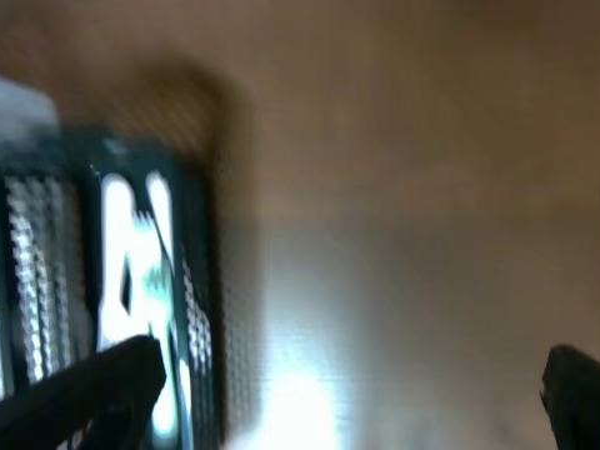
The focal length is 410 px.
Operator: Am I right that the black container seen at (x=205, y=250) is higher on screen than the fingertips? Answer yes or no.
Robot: Yes.
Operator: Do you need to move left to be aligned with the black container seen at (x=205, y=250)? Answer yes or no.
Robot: Yes.
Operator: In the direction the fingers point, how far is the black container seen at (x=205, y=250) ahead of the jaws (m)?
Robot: About 0.22 meters.
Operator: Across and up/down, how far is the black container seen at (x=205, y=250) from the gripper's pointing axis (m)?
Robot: Left by 0.12 meters and down by 0.09 meters.
